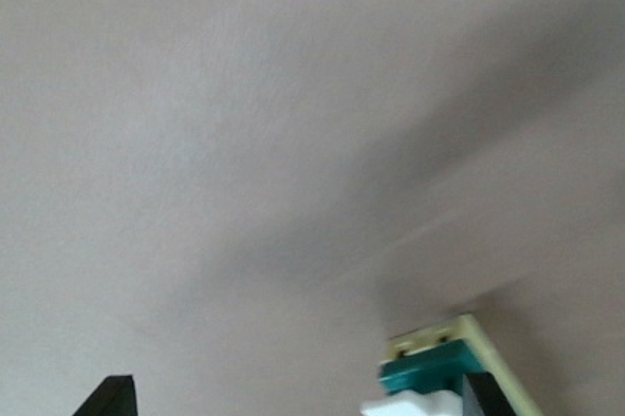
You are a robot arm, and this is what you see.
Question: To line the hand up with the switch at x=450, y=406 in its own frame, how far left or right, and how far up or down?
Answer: 0.055 m right / 0.034 m down

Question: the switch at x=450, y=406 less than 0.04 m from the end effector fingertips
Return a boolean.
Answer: false

